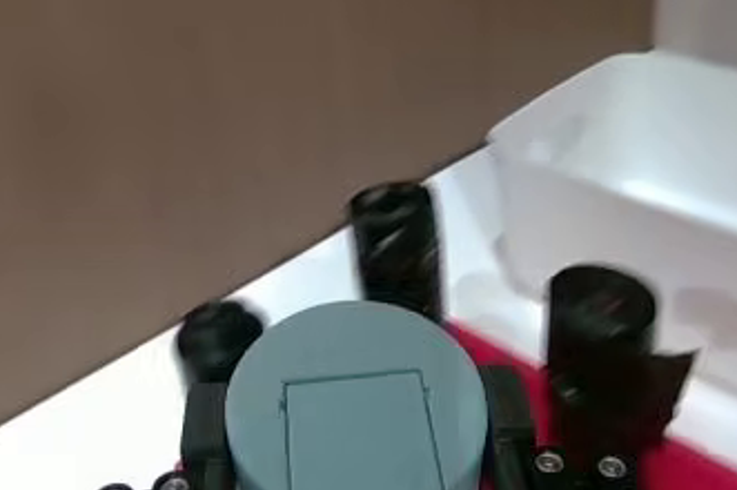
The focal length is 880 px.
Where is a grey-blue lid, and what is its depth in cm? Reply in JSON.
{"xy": [357, 422], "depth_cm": 16.7}
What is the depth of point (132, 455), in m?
0.526
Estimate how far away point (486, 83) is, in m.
0.796
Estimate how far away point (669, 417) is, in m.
0.364
